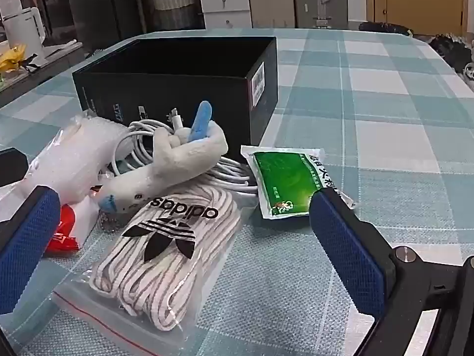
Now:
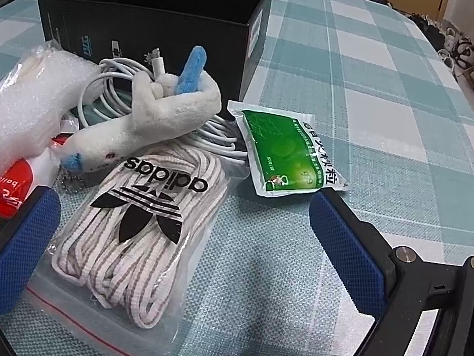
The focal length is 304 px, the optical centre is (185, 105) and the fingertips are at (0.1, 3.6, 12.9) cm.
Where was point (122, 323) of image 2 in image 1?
[145, 327]
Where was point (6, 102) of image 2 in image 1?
[51, 159]
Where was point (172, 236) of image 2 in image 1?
[188, 254]
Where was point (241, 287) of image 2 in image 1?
[254, 299]
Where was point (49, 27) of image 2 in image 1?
[85, 99]
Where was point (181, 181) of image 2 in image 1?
[196, 211]
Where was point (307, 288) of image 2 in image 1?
[317, 297]
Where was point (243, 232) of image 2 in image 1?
[257, 254]
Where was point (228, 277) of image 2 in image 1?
[243, 291]
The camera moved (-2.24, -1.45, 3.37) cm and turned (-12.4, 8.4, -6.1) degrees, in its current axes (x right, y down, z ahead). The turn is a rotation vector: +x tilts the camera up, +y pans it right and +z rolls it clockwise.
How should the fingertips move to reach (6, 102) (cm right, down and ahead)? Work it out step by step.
In image 1: (51, 159)
Lens distortion: too large to triangulate
Estimated depth ≈ 15.6 cm
Right of the camera ≈ -10.5 cm
Down from the camera ≈ -0.2 cm
From the fingertips = (right, down, depth) - fingertips = (-10.5, -0.2, 15.6) - (0.1, 3.6, 12.9) = (-10.6, -3.8, 2.7) cm
Between the fingers? no
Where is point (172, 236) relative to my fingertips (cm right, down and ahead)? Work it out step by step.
In image 1: (188, 254)
Lens distortion: significant, but it mostly cancels in the depth
Without the rotation = (188, 254) rotated by (12.4, -8.4, 6.1) degrees = (133, 178)
Shift in y = 178 - 236 = -58 px
Pixels from centre = 178 - 105 = 73 px
Depth = (focal length * move down - pixels from centre * move ahead) / shift = (304 * (-1.45) - 73 * 3.37) / (-58) = (-440.8 - 246.01) / (-58) = -686.81 / (-58) = 11.8 cm
Right of the camera ≈ -0.5 cm
Down from the camera ≈ 5.4 cm
From the fingertips = (right, down, depth) - fingertips = (-0.5, 5.4, 11.8) - (0.1, 3.6, 12.9) = (-0.6, 1.8, -1.1) cm
Between the fingers? maybe
